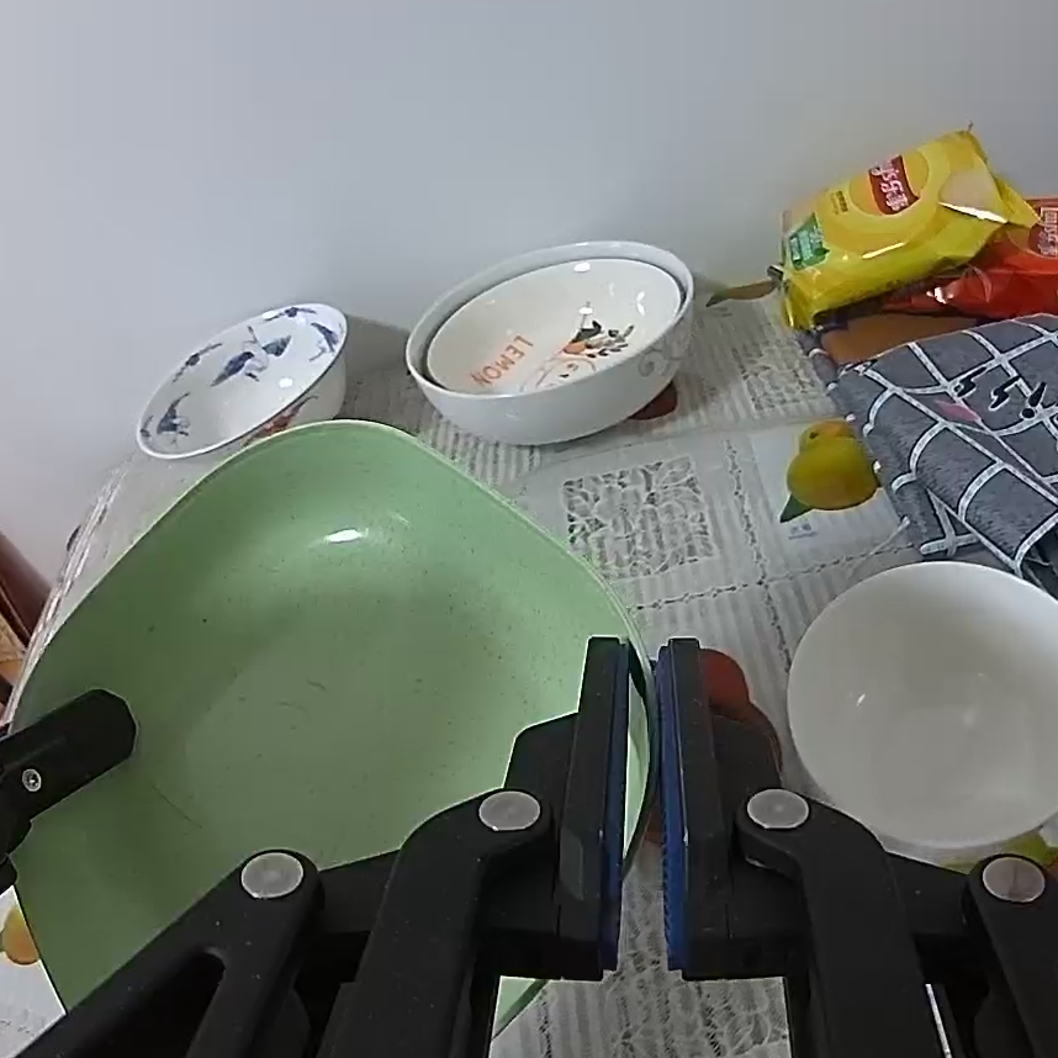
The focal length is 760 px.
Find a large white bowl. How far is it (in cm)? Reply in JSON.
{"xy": [588, 403], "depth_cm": 44.4}
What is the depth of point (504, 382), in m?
0.540
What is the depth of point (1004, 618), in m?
0.282
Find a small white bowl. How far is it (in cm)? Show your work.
Position in the image: (567, 319)
Edge pixels: (427, 367), (677, 284)
Apparent size = sqrt((677 - 427)**2 + (367 - 284)**2) = 263 px
Physical size ~ 18.3 cm
Depth = focal length * physical size / apparent size = 760 * 18.3 / 263 = 52.9 cm
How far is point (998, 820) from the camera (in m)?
0.229
